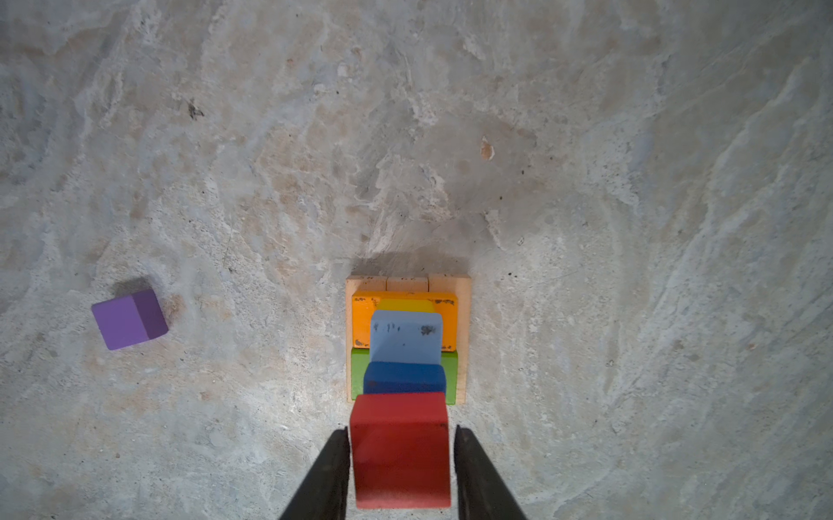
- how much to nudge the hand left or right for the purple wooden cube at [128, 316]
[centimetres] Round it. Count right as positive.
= -17
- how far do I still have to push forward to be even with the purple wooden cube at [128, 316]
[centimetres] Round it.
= 9
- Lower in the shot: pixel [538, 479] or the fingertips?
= pixel [538, 479]
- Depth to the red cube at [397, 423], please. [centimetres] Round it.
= 9
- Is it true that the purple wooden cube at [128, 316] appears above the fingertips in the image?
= yes
